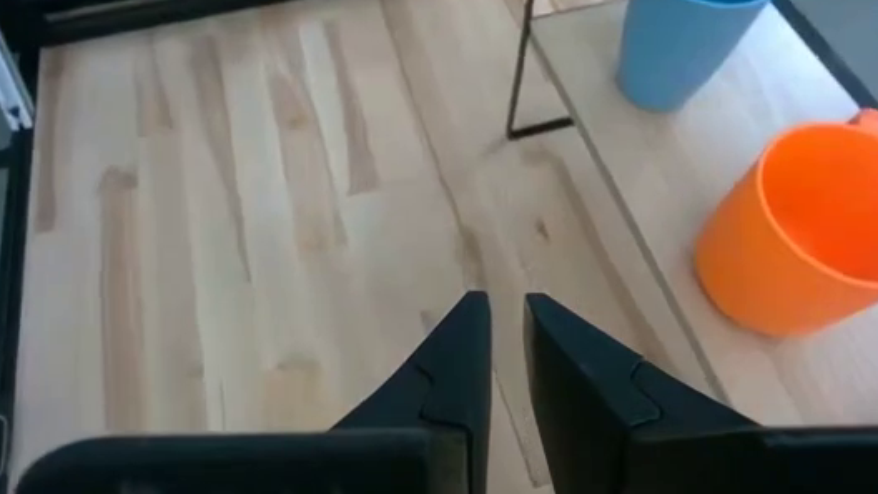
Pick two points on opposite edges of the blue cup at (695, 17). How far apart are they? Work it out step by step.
Physical span ≈ 6.7 cm
Edge pixels: (628, 2), (745, 29)
Span in the image = √((745 - 628)² + (29 - 2)²) = 120 px
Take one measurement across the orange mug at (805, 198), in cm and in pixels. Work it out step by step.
Physical span ≈ 8.6 cm
Edge pixels: (777, 136), (855, 311)
Span in the image = √((855 - 777)² + (311 - 136)²) = 192 px
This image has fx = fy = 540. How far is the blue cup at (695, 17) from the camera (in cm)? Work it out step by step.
Distance from the camera = focal length · physical span / span in the image = 540 · 6.7 / 120 = 30.1 cm
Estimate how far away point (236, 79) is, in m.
0.575
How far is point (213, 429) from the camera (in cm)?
41.1
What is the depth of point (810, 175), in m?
0.281
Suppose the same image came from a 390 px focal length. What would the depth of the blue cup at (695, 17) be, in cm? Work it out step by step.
Distance from the camera = focal length · physical span / span in the image = 390 · 6.7 / 120 = 21.8 cm
